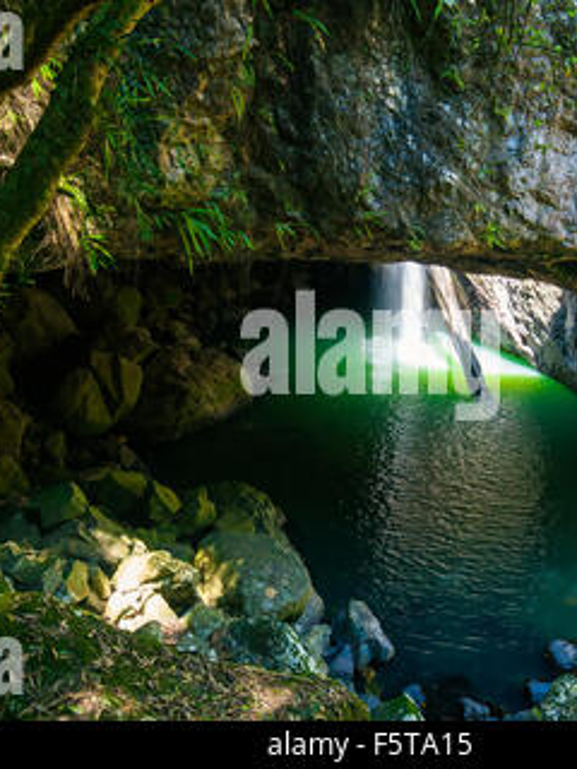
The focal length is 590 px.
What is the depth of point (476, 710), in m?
5.133
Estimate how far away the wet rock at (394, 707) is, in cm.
400.8
